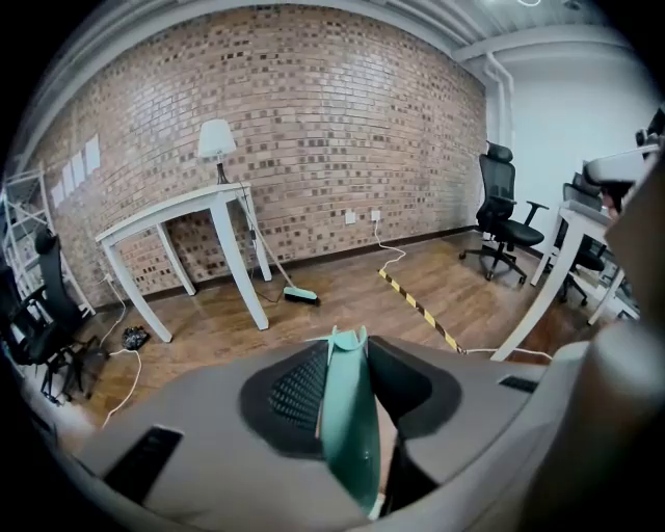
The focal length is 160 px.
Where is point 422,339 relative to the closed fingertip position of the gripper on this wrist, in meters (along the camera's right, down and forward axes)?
(0.406, 0.328, 0.583)

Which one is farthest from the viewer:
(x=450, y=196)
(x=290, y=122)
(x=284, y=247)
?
(x=450, y=196)

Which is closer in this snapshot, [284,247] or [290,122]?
[290,122]

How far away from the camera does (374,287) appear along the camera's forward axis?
1.08 metres

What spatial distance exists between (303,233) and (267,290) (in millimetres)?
522

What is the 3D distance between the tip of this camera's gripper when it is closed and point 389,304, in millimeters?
888

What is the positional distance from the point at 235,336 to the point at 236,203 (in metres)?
0.87

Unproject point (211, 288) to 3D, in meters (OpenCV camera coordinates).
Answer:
(-1.096, 0.215, 1.122)

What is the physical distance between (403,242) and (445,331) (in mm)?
1094

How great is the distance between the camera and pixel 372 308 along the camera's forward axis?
91.3cm

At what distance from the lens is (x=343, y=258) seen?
1.45 meters

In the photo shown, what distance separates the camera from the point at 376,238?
4.856 ft

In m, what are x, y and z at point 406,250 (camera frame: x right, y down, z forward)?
(0.681, -0.126, 1.526)

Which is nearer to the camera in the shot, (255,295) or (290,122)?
(255,295)

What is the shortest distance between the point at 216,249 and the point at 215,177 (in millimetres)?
534

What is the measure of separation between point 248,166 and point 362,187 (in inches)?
33.82

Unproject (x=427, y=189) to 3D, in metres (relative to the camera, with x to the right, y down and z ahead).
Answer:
(0.907, -0.764, 1.420)

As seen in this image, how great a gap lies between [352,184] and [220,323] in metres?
1.36

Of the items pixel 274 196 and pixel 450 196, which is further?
pixel 450 196

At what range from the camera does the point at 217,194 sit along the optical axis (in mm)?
453

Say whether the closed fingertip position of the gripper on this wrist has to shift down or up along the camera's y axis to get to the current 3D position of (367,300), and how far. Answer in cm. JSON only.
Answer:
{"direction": "down", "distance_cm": 18.4}

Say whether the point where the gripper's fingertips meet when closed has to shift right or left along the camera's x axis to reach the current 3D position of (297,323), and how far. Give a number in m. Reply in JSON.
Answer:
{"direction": "left", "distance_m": 0.244}

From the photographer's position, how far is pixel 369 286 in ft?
3.60

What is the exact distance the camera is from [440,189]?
147.4cm

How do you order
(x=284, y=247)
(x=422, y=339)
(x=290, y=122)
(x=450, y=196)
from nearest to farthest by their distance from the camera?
1. (x=422, y=339)
2. (x=290, y=122)
3. (x=284, y=247)
4. (x=450, y=196)

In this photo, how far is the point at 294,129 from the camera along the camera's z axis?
0.85 metres

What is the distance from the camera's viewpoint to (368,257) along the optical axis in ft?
4.79
